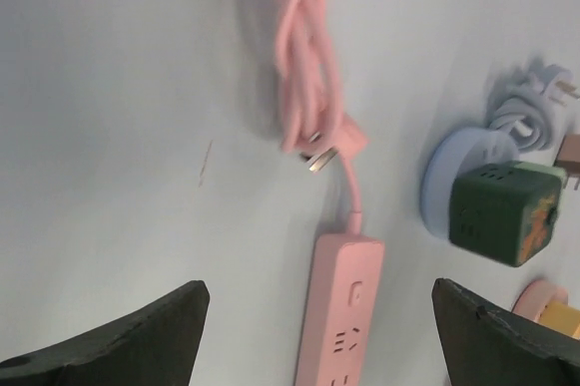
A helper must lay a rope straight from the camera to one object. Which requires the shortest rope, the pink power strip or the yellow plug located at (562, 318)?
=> the pink power strip
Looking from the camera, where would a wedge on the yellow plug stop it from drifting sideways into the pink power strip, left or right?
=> left
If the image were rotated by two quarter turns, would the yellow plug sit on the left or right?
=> left
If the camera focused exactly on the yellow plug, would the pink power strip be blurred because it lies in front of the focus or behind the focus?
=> in front of the focus
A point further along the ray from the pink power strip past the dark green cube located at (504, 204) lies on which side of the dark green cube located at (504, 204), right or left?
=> right
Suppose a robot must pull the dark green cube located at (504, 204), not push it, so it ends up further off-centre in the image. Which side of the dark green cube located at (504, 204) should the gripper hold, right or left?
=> right
